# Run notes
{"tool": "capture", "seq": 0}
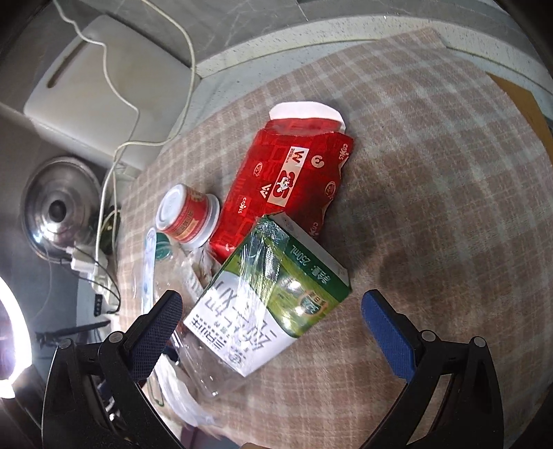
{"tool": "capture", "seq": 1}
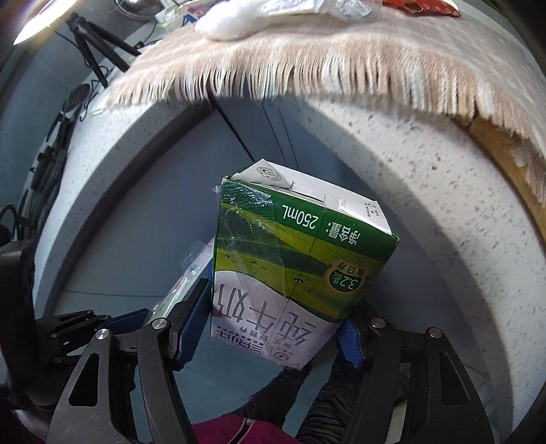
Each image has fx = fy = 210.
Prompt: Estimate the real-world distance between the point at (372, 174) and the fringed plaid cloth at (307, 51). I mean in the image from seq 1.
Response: About 0.079 meters apart.

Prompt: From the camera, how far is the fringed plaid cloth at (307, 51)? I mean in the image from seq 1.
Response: About 0.086 meters from the camera.

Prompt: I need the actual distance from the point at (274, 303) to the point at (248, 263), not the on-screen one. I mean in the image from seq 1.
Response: ~0.022 meters

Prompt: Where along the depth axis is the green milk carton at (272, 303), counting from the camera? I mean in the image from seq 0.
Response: Looks like 0.116 meters.

